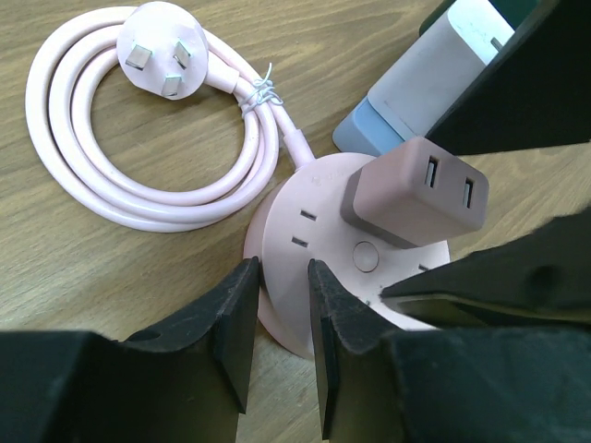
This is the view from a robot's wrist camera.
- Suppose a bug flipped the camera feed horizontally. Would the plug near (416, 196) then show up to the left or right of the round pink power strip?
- Left.
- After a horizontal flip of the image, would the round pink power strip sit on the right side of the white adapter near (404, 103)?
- Yes.
